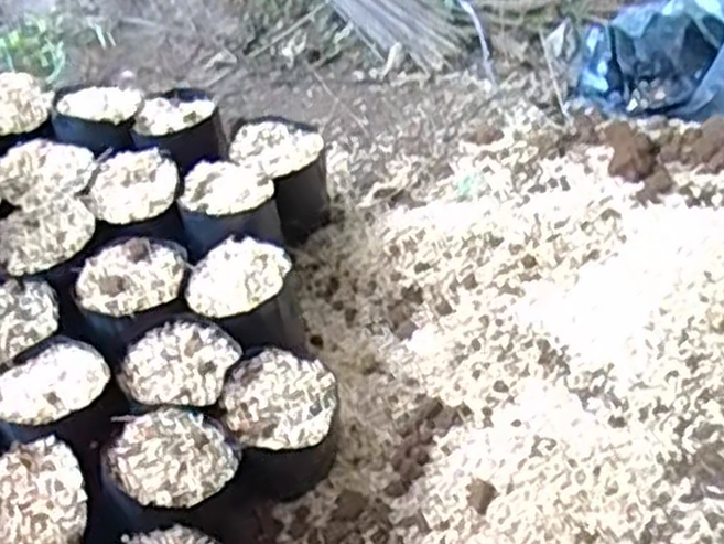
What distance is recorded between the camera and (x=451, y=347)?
0.81 metres

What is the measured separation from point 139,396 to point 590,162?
0.55 m

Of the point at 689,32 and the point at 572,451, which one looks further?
the point at 689,32

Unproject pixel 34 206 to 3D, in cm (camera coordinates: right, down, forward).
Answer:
(-30.2, -6.0, 81.4)

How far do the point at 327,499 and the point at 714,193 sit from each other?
480 millimetres

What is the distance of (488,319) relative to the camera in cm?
82.0

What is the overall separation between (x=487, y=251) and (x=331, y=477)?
0.923ft

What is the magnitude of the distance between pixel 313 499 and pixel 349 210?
349 mm

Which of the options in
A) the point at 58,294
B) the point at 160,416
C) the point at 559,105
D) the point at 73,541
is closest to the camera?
the point at 73,541

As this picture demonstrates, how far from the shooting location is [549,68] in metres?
1.23

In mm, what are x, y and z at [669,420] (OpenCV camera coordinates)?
(230, 111, 648)

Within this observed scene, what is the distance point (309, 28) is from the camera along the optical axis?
1246mm

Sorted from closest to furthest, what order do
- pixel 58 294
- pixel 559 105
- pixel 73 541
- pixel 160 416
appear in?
pixel 73 541 → pixel 160 416 → pixel 58 294 → pixel 559 105

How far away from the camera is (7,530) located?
0.60 m

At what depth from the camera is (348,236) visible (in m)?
0.94

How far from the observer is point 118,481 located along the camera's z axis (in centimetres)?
63.4

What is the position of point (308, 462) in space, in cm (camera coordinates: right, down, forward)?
(-4.5, 15.9, 72.8)

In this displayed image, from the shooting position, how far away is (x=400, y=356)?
830mm

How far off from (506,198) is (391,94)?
292 mm

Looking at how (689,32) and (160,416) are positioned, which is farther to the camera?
(689,32)

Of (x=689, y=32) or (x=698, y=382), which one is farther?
(x=689, y=32)

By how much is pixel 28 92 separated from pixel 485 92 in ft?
1.82

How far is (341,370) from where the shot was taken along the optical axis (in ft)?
2.65
